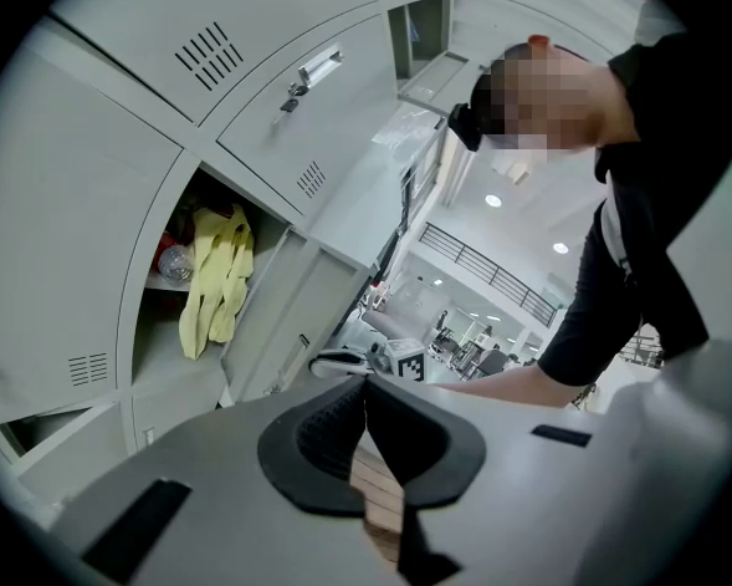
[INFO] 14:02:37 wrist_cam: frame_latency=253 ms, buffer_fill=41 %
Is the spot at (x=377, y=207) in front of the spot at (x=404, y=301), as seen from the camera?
yes

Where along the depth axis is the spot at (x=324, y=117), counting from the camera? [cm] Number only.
27.6

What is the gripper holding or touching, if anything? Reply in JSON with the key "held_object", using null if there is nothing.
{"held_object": null}

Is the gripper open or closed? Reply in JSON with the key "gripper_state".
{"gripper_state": "closed"}

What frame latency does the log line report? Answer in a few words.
253 ms

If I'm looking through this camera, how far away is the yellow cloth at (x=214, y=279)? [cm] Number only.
34.6

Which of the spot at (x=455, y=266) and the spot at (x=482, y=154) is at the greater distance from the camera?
spot at (x=455, y=266)

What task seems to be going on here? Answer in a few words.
Handling items in a locker

